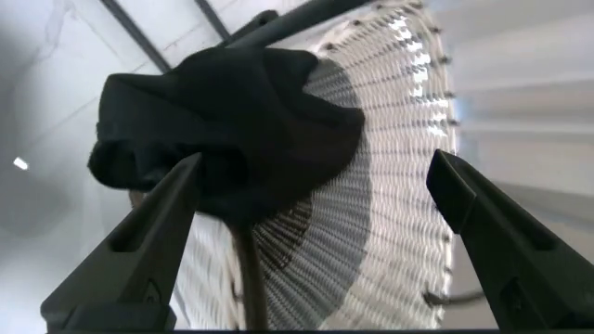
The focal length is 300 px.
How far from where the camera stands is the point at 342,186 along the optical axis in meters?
0.521

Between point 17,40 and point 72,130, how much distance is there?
14.5 centimetres

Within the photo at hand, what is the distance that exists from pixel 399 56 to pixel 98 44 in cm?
47.9

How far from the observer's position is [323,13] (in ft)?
0.958

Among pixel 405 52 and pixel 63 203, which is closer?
pixel 405 52

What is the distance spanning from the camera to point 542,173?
85.4 centimetres

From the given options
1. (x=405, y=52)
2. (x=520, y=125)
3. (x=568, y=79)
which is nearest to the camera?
(x=405, y=52)

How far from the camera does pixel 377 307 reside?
435 mm

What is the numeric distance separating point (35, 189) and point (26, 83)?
6.57 inches

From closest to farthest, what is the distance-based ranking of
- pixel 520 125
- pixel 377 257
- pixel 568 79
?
pixel 377 257
pixel 568 79
pixel 520 125

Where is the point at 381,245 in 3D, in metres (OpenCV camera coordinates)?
(0.137, 0.126, 0.466)

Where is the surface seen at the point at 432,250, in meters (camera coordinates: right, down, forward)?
(0.183, 0.113, 0.392)

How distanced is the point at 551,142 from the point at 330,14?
0.817m

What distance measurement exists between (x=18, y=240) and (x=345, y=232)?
0.534 metres

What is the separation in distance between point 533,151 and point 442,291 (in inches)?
27.35

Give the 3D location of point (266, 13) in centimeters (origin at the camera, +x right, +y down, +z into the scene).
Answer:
(-5.6, -31.3, 62.7)

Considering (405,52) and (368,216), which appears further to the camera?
(368,216)

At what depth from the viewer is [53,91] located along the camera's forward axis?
1.561ft

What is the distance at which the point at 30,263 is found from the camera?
1.613 ft

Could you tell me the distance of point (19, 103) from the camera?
455mm

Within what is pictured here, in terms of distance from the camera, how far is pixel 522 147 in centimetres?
85.3

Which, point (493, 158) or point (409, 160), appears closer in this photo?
point (409, 160)

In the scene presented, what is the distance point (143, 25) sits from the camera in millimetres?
534
